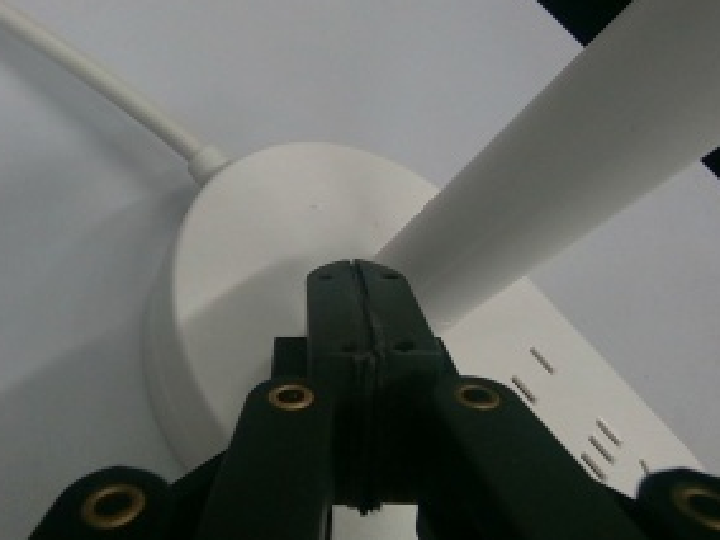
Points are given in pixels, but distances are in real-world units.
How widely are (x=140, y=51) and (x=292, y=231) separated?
0.096 m

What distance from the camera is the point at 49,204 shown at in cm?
13.1

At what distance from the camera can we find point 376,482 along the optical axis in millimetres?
77

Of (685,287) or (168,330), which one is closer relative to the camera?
(168,330)

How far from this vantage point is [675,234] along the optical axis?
29.4cm

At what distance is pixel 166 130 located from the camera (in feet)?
0.471

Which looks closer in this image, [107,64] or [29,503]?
[29,503]

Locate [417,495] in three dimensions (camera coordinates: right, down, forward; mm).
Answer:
(8, 31, 77)

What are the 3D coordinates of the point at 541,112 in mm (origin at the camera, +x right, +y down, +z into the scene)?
(27, -23, 85)

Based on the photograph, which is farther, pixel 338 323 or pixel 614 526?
pixel 338 323

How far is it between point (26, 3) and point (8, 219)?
0.081 meters

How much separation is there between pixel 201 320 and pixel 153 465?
3.6 cm

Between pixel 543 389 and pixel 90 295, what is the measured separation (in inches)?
4.49

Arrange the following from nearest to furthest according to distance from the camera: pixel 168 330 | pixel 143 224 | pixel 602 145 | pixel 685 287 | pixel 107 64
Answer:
pixel 602 145 → pixel 168 330 → pixel 143 224 → pixel 107 64 → pixel 685 287

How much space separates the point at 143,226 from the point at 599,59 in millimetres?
111

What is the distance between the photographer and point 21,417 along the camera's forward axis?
10.5cm

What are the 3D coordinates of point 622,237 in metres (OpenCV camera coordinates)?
(0.119, -0.015, 0.267)

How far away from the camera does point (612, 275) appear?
245 mm

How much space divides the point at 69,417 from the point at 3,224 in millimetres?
50

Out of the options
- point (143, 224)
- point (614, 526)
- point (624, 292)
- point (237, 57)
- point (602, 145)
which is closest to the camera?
point (614, 526)

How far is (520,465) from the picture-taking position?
0.198 ft

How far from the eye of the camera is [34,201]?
5.07 inches

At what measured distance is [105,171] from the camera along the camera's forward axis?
144mm
